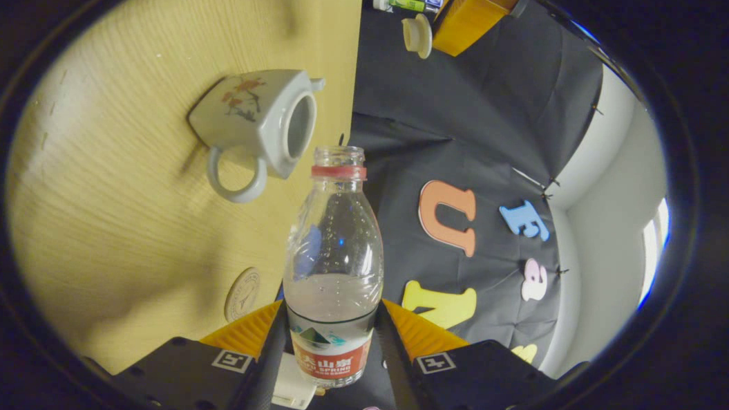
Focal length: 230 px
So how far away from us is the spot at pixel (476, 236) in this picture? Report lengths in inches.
Approximately 28.9 inches.

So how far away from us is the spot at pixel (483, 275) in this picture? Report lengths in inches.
Approximately 26.9 inches.

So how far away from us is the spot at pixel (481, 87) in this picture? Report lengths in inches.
Approximately 31.0 inches.

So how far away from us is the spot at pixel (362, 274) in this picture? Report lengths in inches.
Approximately 4.5 inches.

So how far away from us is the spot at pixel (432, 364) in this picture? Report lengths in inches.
Approximately 2.5 inches.

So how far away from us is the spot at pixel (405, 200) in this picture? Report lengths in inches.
Approximately 29.7 inches.

